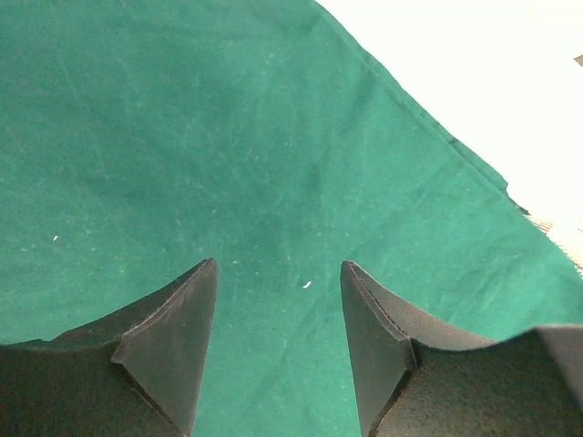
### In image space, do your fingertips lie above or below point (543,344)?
Above.

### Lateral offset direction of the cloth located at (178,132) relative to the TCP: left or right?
left

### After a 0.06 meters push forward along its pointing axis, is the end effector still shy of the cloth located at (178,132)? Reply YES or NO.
YES.

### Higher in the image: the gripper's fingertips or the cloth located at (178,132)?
The cloth located at (178,132).

